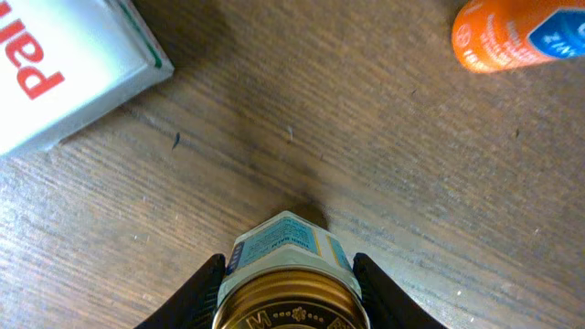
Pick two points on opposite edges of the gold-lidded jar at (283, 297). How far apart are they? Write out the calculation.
Physical size ≈ 3.2 cm
Endpoints: (225, 297), (357, 297)
Size in pixels = 357 - 225 = 132 px
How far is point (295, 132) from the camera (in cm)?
11.2
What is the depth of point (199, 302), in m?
0.068
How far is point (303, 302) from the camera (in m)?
0.065
